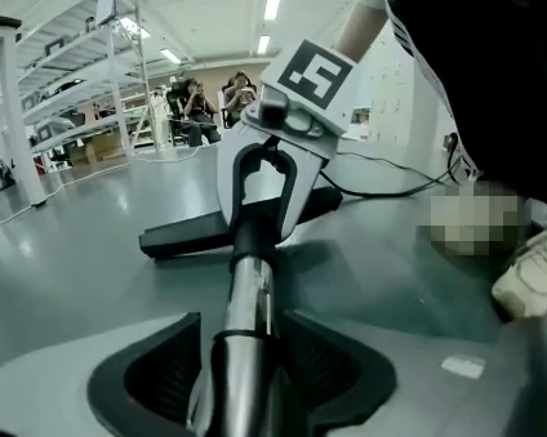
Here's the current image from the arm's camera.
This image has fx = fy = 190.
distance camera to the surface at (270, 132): 0.206m
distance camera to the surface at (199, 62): 5.096m
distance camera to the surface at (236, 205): 0.209m
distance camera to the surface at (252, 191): 0.460m
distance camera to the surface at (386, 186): 0.511m
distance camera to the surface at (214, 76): 5.442m
